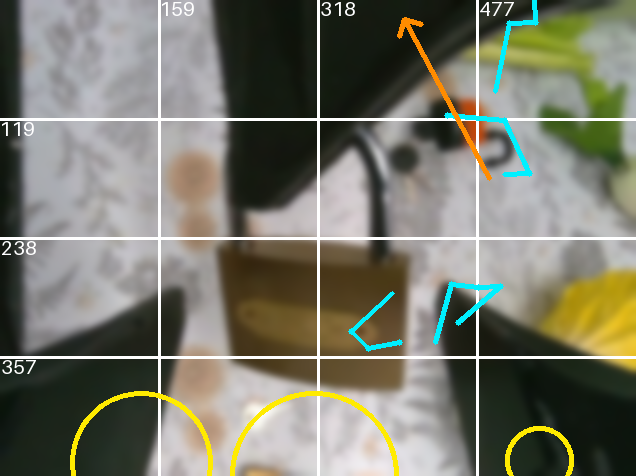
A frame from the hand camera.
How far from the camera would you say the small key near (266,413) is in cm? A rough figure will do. The depth is 35cm.
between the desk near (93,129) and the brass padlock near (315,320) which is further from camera My answer is the desk.
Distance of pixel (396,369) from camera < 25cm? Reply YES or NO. YES
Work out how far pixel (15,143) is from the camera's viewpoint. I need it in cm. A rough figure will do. Estimated at 31cm.
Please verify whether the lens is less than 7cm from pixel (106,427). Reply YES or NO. NO
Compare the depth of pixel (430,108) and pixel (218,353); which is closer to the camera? I'd say pixel (218,353).
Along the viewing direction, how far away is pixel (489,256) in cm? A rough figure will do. Depth: 42cm.
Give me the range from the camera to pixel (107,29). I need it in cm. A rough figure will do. It's 33cm away.
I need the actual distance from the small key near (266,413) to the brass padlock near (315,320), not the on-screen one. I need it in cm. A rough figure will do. About 23cm, straight-line.
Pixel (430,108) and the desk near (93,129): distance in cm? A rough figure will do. Straight line: 28cm.
